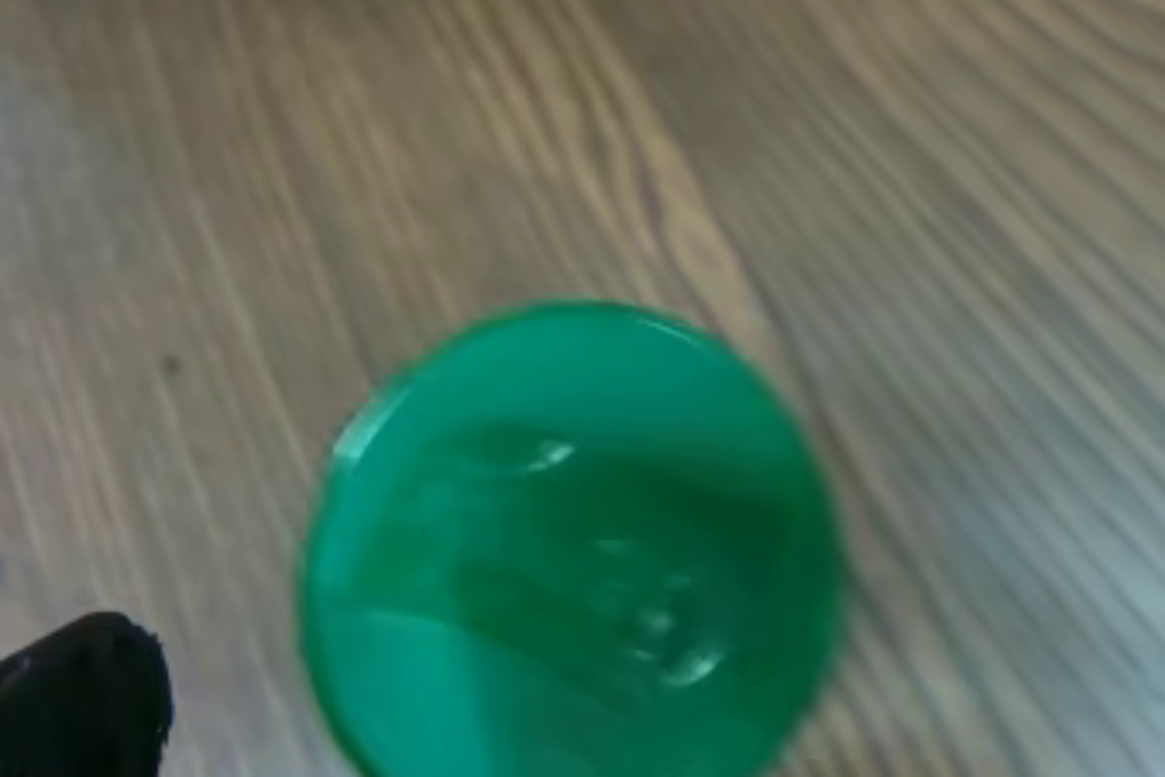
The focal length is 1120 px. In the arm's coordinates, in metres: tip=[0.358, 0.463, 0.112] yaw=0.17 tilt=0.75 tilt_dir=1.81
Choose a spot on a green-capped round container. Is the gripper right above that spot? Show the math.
Green-capped round container: pixel (575, 565)
Going straight down, the gripper lands at: (754, 673)
Offset right in the picture ≈ -0.020 m
Offset up in the picture ≈ 0.012 m
Picture right, in the arm's axes = (cos(yaw), sin(yaw)) = (cos(0.17), sin(0.17)) = (0.986, 0.169)
Picture up, in the arm's axes = (-sin(yaw), cos(yaw)) = (-0.169, 0.986)
Move = offset right · picture right + offset up · picture up = -0.020 · (0.986, 0.169) + 0.012 · (-0.169, 0.986) = (-0.022, 0.008) m
Target = tip + move = (0.358, 0.463) + (-0.022, 0.008) = (0.336, 0.471) m
Length of the move = √((-0.022)² + 0.008²) = 0.023 m
Lined up (within 0.02 m)? 0.023 ≥ 0.02, so no
